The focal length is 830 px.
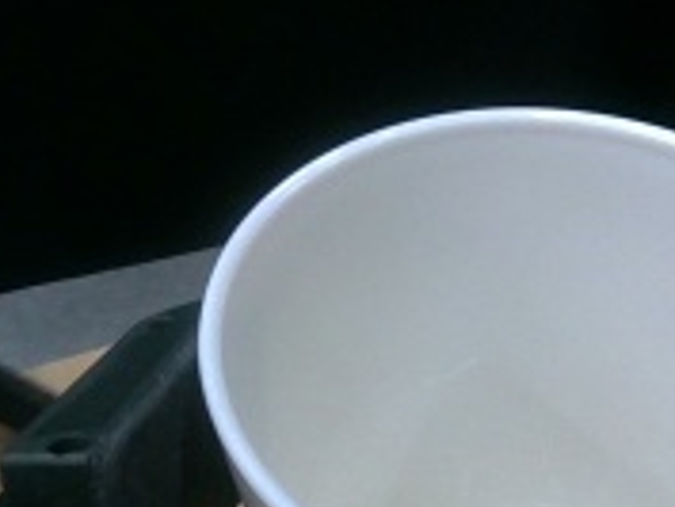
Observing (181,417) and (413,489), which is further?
(413,489)

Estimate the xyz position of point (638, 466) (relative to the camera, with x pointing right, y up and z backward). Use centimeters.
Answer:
(5.0, -3.5, -13.0)

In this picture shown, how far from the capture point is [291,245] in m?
0.094

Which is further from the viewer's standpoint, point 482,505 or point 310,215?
point 482,505

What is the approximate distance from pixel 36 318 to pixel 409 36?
2.163 ft

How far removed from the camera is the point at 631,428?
0.129m

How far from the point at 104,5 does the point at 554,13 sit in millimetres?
678

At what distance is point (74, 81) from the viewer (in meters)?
1.067

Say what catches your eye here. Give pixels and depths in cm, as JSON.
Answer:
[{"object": "cup", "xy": [562, 428], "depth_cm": 13.9}]

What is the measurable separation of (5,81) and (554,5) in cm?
79.8

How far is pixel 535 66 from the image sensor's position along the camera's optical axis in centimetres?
134.1

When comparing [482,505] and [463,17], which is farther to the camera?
[463,17]

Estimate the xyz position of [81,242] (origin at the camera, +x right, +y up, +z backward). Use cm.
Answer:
(-33.4, 1.3, -116.3)

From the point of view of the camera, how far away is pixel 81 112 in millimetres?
1087

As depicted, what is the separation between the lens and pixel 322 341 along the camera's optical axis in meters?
0.107

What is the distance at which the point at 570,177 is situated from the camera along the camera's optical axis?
11.0 centimetres

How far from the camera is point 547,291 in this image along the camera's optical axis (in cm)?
12.4

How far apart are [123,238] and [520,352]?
109.9 centimetres
